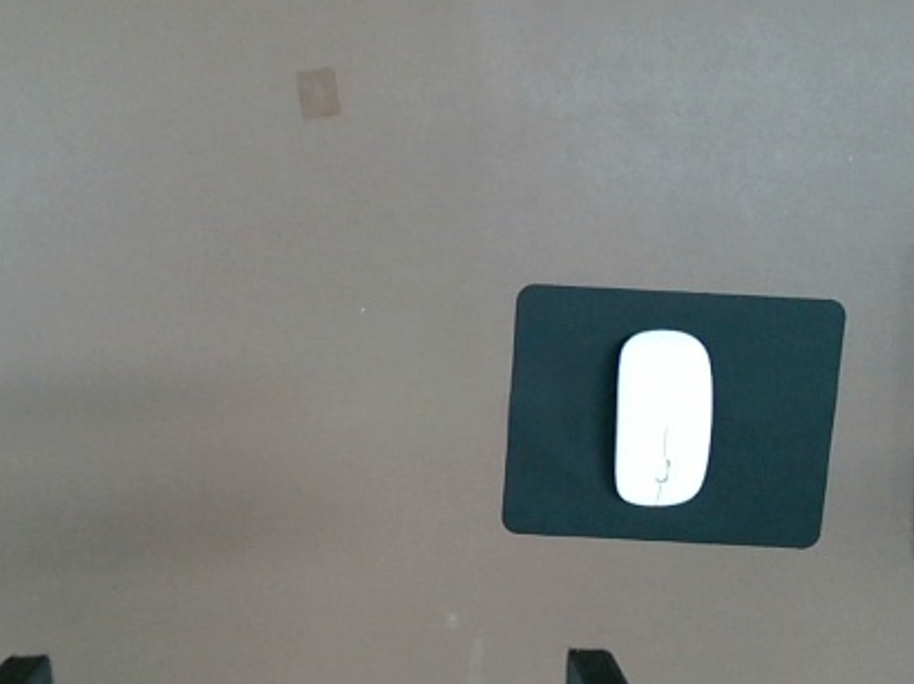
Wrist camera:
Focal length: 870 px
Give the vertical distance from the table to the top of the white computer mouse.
It reaches 0.022 m.
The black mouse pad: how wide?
Just about 0.206 m.
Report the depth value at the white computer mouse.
About 0.533 m.
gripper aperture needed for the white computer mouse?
Something like 0.058 m.
